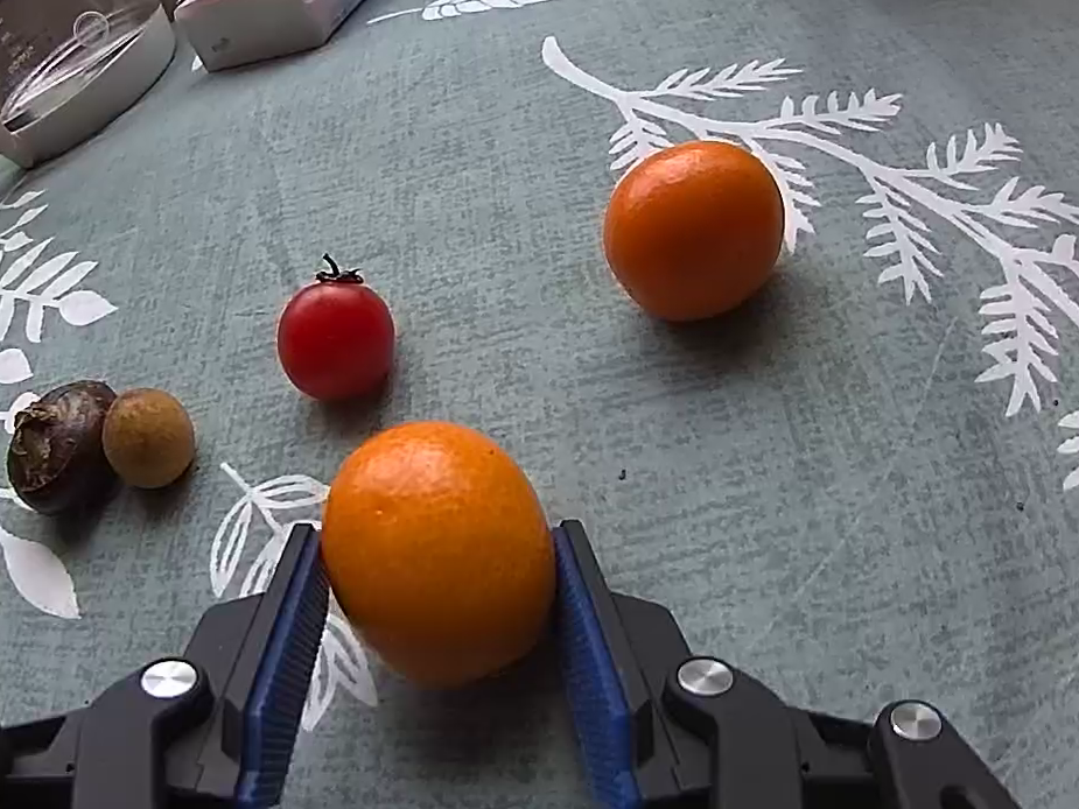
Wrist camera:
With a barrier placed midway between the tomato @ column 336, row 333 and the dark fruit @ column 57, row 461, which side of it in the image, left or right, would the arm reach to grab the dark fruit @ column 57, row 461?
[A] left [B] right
[A]
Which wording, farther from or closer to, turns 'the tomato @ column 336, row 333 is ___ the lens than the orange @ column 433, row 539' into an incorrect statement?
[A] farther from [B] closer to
[B]
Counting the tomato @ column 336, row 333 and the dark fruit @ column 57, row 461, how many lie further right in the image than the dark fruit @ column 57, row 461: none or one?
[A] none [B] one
[B]
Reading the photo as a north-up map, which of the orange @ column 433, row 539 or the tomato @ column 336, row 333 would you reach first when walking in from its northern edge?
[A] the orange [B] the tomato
[B]
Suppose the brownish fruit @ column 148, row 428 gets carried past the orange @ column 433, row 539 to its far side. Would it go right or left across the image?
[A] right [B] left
[A]
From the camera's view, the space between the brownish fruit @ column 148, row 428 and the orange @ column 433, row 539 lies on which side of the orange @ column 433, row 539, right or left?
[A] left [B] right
[A]
